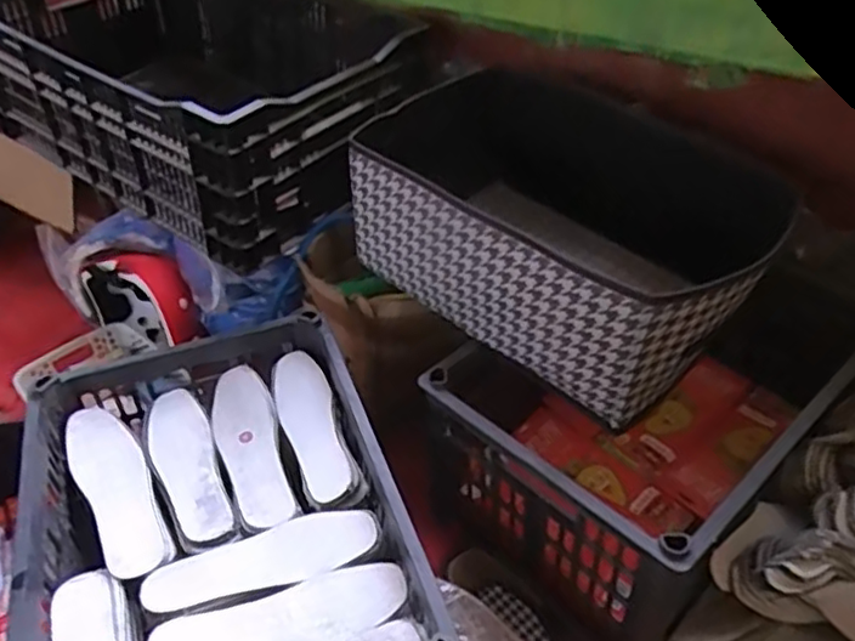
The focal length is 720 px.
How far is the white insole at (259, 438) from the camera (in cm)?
80.7
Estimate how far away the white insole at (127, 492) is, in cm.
77.0
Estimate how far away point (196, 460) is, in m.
0.790
